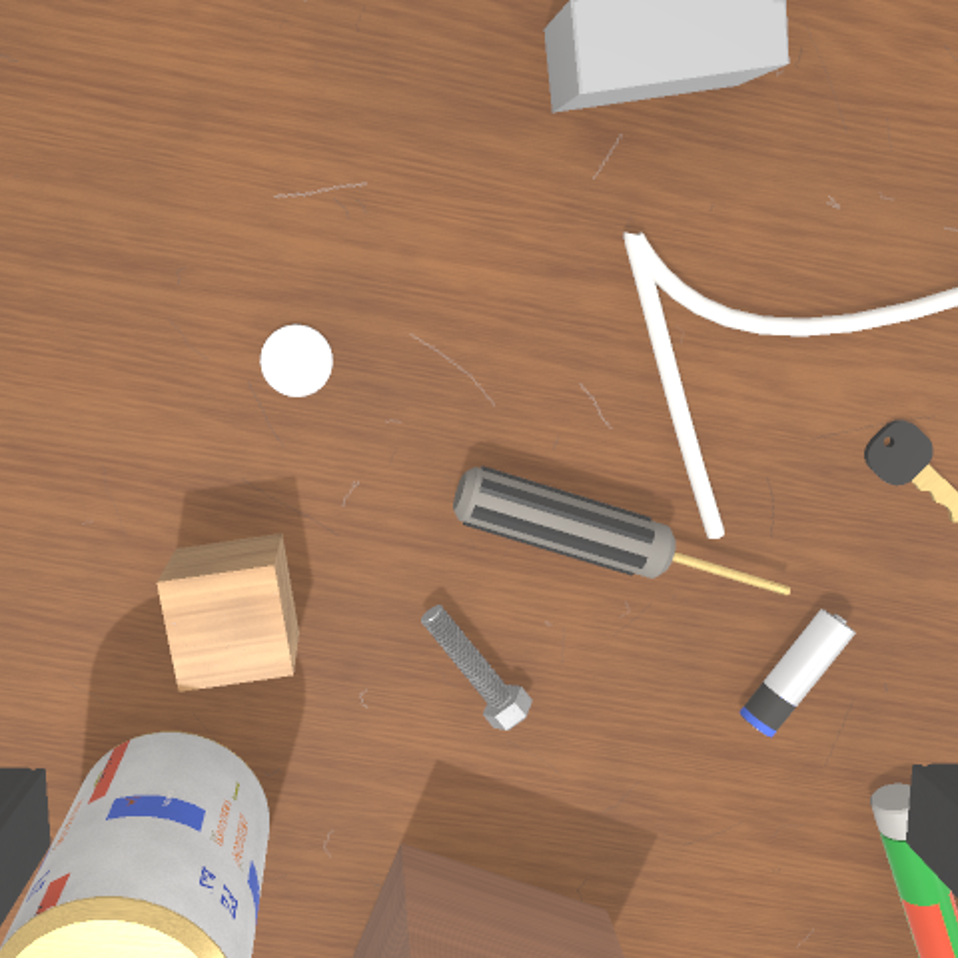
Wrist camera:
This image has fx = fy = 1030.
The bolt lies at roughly 376 mm from the camera.
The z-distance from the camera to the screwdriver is 357 mm.
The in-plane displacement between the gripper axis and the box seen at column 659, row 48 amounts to 67 mm right and 133 mm up.
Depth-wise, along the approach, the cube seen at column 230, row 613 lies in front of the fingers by 206 mm.
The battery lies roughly 288 mm from the fingertips.
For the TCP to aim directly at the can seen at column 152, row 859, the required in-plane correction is 82 mm left and 103 mm down.
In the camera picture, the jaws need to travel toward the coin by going up.
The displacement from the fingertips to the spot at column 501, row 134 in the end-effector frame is 26 mm right, 116 mm up and 242 mm forward.
